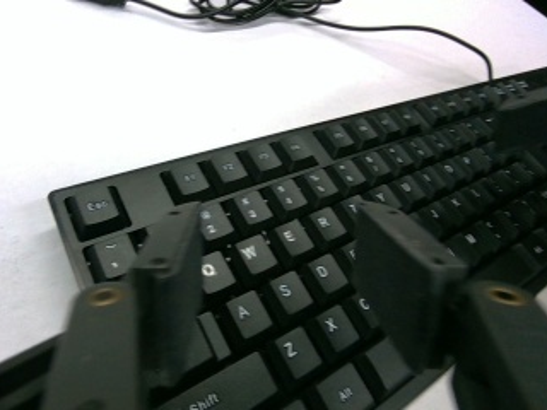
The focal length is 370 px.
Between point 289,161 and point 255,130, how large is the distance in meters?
0.046

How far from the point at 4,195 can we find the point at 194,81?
4.78 inches

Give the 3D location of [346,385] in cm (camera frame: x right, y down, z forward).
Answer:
(2.5, 6.3, 13.0)

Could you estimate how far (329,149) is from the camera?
0.637 ft

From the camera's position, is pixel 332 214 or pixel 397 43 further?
pixel 397 43

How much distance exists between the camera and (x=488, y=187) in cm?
21.6

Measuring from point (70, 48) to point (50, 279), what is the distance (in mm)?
141

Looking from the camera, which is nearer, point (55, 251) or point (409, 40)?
point (55, 251)

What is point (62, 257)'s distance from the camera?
0.141 meters

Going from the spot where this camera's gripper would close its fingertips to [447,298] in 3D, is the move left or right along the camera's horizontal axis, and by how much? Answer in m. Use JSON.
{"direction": "right", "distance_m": 0.030}

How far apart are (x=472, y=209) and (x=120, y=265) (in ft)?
0.576

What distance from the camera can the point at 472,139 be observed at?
0.237 m

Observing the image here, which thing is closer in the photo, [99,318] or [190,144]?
[99,318]

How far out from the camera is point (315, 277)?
148mm

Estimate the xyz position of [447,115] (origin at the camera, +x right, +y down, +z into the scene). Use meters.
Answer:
(0.110, -0.057, 0.242)

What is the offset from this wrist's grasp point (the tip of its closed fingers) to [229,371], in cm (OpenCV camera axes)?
(-1.6, 4.7, 0.6)

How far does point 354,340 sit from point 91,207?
0.109 m

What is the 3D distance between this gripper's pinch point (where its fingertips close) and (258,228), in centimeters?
4.1

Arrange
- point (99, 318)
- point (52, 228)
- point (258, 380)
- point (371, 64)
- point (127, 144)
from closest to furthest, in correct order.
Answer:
point (99, 318), point (258, 380), point (52, 228), point (127, 144), point (371, 64)

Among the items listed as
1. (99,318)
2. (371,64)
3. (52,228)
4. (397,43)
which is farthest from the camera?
(397,43)

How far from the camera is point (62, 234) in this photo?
128 mm

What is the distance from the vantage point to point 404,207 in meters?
0.189

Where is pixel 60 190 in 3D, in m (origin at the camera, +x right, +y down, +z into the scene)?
(-0.081, -0.005, 0.135)

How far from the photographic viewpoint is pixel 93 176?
16.4 cm

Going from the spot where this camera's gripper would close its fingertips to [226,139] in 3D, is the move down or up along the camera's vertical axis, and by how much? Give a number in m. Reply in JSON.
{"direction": "up", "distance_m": 0.044}

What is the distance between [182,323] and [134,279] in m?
0.015

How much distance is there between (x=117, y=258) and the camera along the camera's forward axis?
126 millimetres
